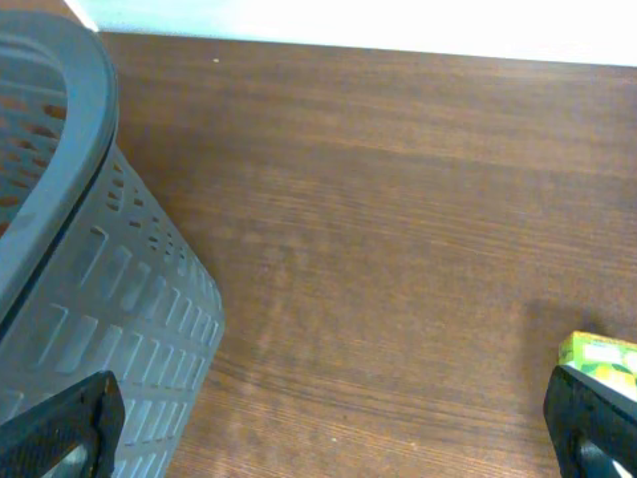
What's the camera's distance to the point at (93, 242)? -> Approx. 19.3 centimeters.
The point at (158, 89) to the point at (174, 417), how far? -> Approx. 42.2 centimeters.
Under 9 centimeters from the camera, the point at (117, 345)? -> No.
